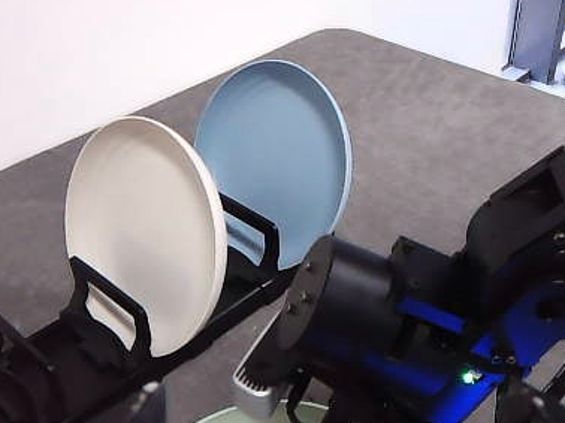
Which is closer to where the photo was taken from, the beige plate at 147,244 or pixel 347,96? the beige plate at 147,244
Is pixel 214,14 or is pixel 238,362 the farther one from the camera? pixel 214,14
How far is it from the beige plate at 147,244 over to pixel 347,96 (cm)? 47.1 cm
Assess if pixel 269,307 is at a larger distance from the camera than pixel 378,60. no
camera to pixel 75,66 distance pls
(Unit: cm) 90.9 cm
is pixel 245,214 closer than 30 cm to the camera no
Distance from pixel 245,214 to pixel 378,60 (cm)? 51.3 cm
